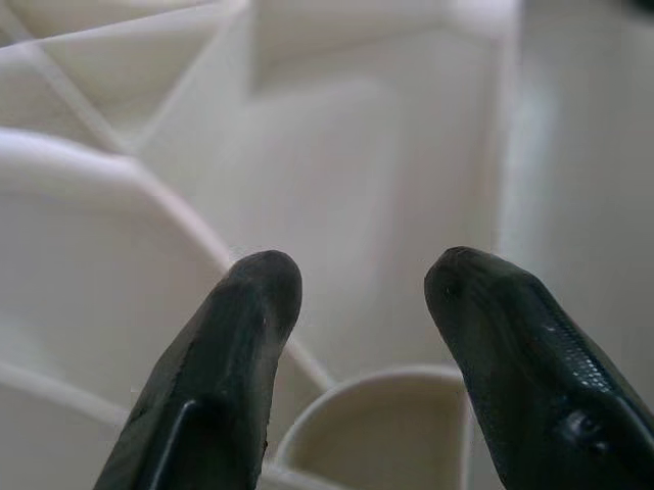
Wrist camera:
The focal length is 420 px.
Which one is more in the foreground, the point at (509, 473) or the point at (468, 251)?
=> point at (509, 473)
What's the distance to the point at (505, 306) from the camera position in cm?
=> 6.8
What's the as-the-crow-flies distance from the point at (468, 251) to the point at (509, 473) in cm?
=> 4.4
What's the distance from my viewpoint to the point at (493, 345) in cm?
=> 6.9
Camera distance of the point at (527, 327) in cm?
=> 6.3
